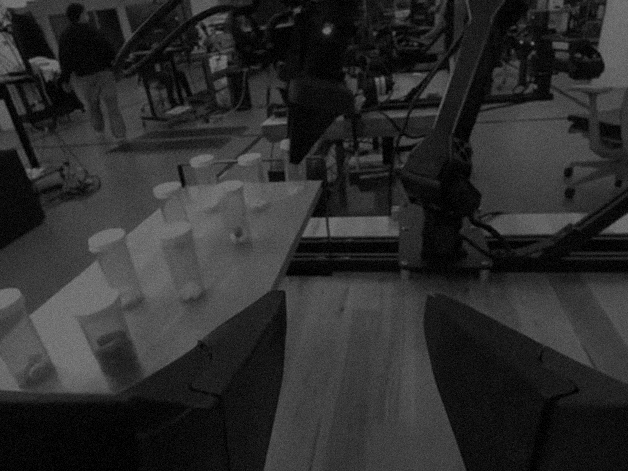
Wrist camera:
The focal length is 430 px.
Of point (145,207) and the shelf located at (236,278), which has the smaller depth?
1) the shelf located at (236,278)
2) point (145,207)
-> 1)
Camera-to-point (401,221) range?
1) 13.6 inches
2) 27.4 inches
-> 2)
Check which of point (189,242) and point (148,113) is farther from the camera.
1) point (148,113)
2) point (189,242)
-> 1)
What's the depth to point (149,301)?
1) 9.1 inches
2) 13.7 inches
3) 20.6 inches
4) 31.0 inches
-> 2)
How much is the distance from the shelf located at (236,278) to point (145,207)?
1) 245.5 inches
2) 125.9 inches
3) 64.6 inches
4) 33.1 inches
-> 2)
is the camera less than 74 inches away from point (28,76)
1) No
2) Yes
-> 1)
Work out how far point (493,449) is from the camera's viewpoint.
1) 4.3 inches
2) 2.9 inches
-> 2)
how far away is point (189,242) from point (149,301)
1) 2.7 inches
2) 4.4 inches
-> 1)
